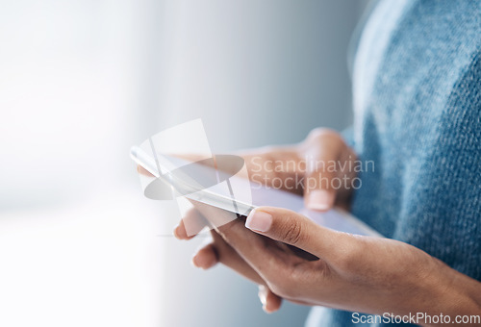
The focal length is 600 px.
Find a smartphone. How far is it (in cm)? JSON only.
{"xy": [240, 202], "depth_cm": 29.0}
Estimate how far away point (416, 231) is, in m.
0.361
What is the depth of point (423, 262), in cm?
33.0
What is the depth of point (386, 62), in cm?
40.7
